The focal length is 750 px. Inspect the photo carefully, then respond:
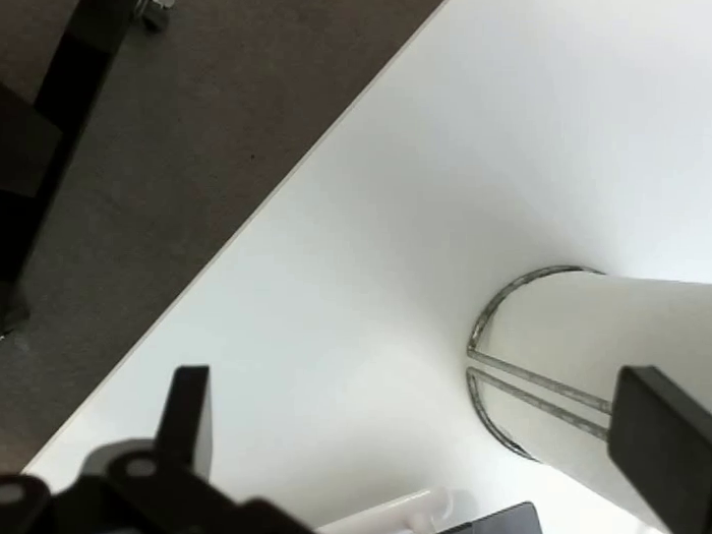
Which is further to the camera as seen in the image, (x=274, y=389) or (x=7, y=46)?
(x=7, y=46)

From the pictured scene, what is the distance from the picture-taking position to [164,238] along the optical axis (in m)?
1.195

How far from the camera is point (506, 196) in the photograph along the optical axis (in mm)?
480

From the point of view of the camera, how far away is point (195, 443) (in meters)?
0.123

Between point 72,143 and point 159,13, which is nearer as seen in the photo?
point 72,143

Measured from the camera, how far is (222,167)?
1.209 metres

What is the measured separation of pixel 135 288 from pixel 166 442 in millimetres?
1118

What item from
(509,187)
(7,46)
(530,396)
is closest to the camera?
(530,396)

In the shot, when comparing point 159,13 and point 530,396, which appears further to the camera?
point 159,13

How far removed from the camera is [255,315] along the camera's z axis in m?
0.454

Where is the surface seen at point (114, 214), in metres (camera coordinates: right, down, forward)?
(-0.391, -0.086, 1.180)

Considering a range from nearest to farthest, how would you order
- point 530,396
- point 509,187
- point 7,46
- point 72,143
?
point 530,396 < point 509,187 < point 72,143 < point 7,46

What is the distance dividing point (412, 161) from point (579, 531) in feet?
0.863

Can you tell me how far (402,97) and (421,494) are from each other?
0.797 feet

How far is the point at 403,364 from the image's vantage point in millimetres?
472

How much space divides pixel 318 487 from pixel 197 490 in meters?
0.376

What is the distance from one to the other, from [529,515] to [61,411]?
95.2cm

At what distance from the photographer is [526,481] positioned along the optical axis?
19.29 inches

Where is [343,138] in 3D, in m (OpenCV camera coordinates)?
(-0.009, -0.077, 0.459)

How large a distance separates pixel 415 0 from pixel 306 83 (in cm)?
22.6

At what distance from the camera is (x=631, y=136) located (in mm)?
493

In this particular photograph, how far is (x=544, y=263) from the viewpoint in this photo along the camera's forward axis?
48.7 centimetres

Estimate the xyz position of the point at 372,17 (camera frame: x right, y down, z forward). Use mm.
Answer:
(24, -405, 1252)
